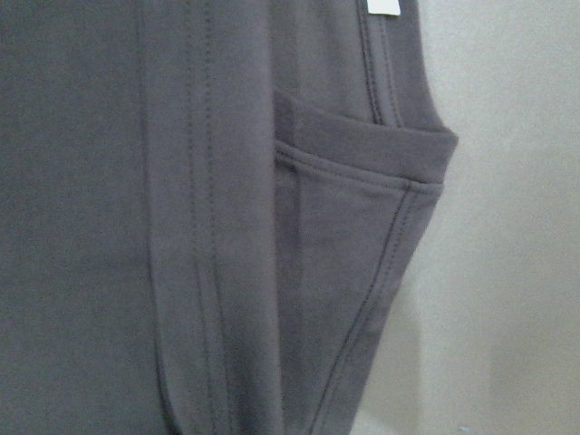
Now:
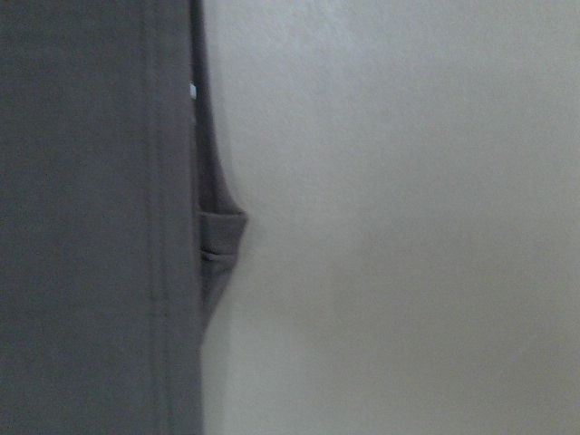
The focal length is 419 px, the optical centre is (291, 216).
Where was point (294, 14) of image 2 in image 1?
out of view
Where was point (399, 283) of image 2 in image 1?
out of view
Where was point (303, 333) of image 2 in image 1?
[516, 282]
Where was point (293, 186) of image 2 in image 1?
[506, 101]
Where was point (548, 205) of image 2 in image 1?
out of view
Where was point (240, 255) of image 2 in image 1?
[447, 185]
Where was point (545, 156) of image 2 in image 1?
out of view
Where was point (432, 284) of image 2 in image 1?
out of view
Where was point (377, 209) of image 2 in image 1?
out of view
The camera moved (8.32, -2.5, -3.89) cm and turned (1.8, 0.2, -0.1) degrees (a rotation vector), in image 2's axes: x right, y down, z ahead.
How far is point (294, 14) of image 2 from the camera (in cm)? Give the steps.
Same point in image 1: out of view, so can't triangulate
Depth: about 20.5 cm
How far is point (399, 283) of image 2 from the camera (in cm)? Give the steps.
Same point in image 1: out of view, so can't triangulate
Depth: about 21.4 cm
